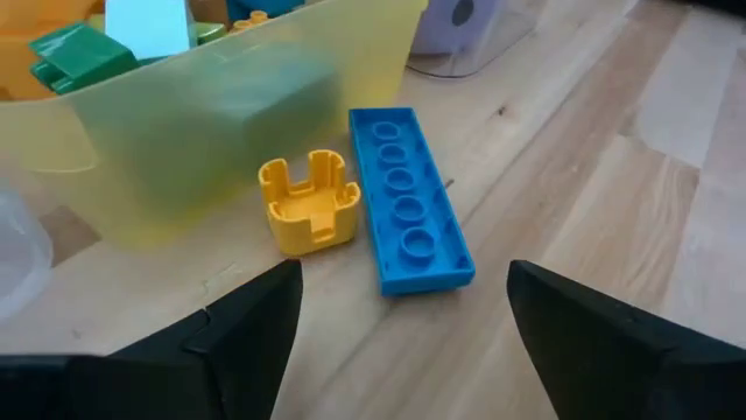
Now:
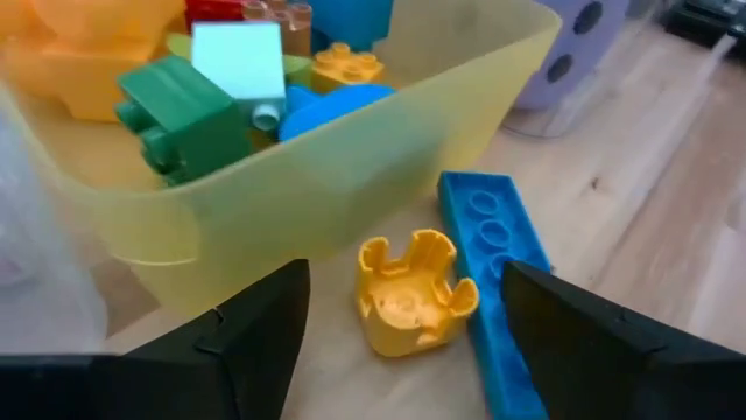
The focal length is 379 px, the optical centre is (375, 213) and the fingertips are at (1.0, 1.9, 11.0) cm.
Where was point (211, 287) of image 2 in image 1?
[127, 206]
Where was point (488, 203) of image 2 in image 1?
[391, 131]
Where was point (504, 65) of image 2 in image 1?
[386, 2]
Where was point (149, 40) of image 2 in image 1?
[70, 21]
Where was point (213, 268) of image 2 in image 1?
[119, 180]
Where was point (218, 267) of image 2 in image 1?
[123, 180]
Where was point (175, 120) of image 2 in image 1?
[78, 69]
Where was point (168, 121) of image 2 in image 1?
[72, 71]
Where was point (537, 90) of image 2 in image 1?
[444, 34]
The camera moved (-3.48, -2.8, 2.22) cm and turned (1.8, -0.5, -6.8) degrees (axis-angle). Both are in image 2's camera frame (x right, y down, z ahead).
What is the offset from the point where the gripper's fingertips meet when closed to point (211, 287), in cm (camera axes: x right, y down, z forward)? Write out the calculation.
Same point in image 1: (127, 206)
Lens distortion: small
Corrected for the turn = (127, 206) rotated by (-1.8, 0.5, 6.8) degrees = (134, 189)
Disparity in y = 189 - 287 = -98 px
Pixels from centre = 189 - 213 = -24 px
Depth = (focal length · move down - pixels from centre · move ahead) / disparity = (379 · (-2.8) - (-24) · 2.22) / (-98) = (-1061.2 - (-53.28)) / (-98) = -1007.92 / (-98) = 10.3 cm
Right of the camera = (x - centre x) · depth / focal length = (211 - 375) · 10.3 / 379 = -4.5 cm
Down from the camera = (y - centre y) · depth / focal length = (287 - 213) · 10.3 / 379 = 2.0 cm
From the fingertips = (right, down, depth) - fingertips = (-4.5, 2.0, 10.3) - (1.0, 1.9, 11.0) = (-5.5, 0.1, -0.7) cm
If I closed now, would that point be between the fingertips? no
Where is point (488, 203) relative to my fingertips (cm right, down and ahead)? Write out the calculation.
Same point in image 1: (391, 131)
Lens distortion: small
Corrected for the turn = (391, 131) rotated by (-1.8, 0.5, 6.8) degrees = (403, 146)
Disparity in x = 403 - 488 = -85 px
Pixels from centre = 403 - 375 = 28 px
Depth = (focal length · move right - pixels from centre · move ahead) / disparity = (379 · (-3.48) - 28 · 2.22) / (-85) = (-1318.92 - 62.16) / (-85) = -1381.08 / (-85) = 16.2 cm
Right of the camera = (x - centre x) · depth / focal length = (488 - 375) · 16.2 / 379 = 4.8 cm
Down from the camera = (y - centre y) · depth / focal length = (203 - 213) · 16.2 / 379 = -0.4 cm
From the fingertips = (right, down, depth) - fingertips = (4.8, -0.4, 16.2) - (1.0, 1.9, 11.0) = (3.8, -2.3, 5.2) cm
If I closed now, would that point be between the fingertips? no
